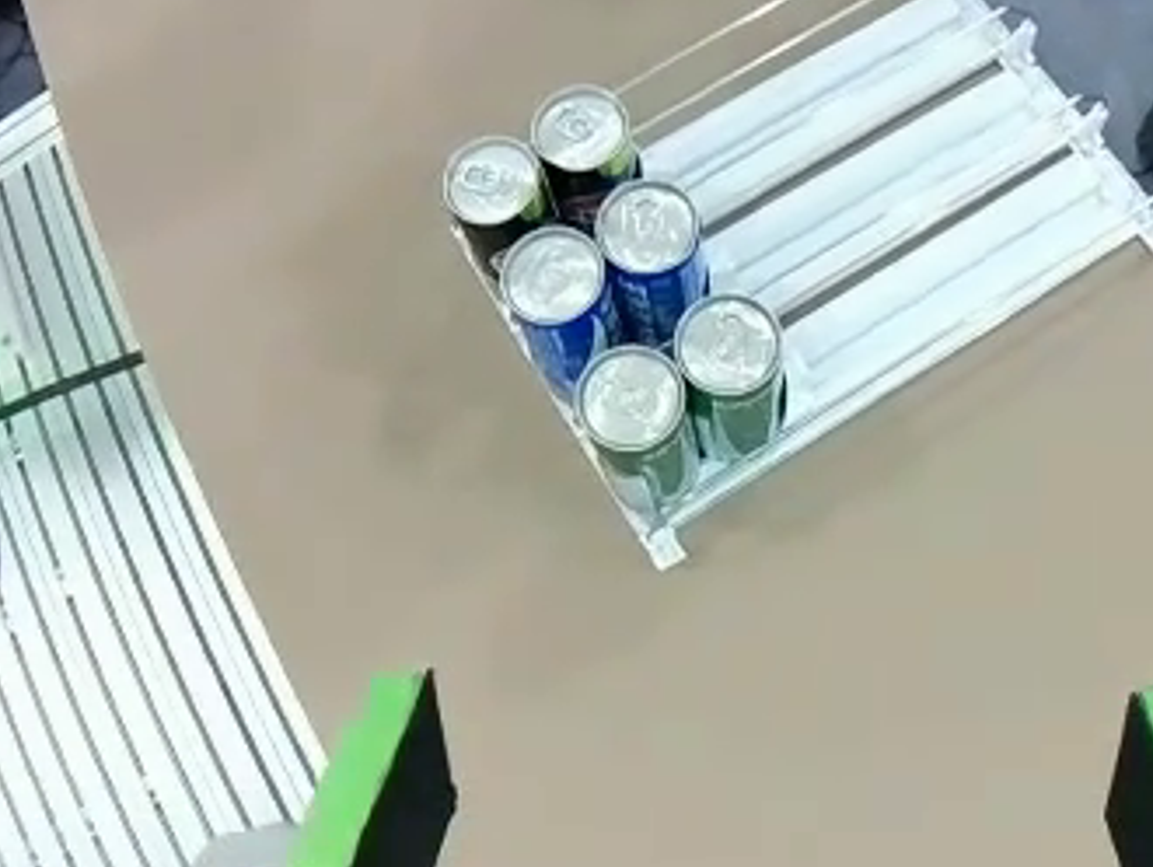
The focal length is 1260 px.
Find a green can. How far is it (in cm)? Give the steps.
Pixel: (634, 414)
Opposite edges: (590, 442), (690, 422)
Apparent size = √((690 - 590)² + (442 - 422)²) = 102 px
Real size ≈ 4.8 cm
Distance = focal length · real size / apparent size = 1260 · 4.8 / 102 = 59.3 cm
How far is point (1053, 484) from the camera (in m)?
0.71
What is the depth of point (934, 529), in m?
0.70
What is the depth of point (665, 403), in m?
0.59
